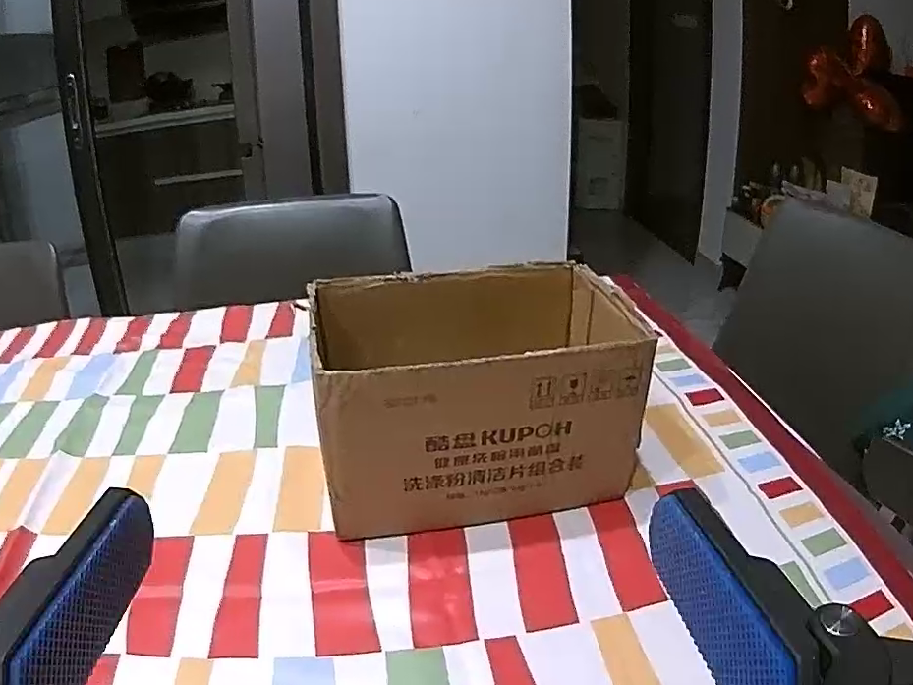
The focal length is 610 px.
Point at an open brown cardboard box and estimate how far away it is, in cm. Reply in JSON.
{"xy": [478, 411], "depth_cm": 38.8}
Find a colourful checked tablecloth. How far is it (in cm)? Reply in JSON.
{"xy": [311, 637], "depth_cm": 35.4}
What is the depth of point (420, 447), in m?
0.396
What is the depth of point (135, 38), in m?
3.243
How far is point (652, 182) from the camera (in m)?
3.274
